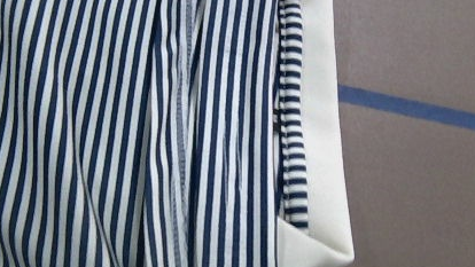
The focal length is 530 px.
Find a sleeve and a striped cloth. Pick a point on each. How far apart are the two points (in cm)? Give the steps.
Sleeve: pixel (314, 229), depth ≈ 23.6 cm
Striped cloth: pixel (77, 63), depth ≈ 24.6 cm
Offset in the image plane ≈ 13.3 cm
Depth offset = 24.6 - 23.6 = 1.0 cm
Distance = √(offset in the image plane² + depth offset²) = √(13.3² + 1.0²) = 13.3 cm
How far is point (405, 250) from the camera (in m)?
0.258
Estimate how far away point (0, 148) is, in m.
0.226
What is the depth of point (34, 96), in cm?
23.3
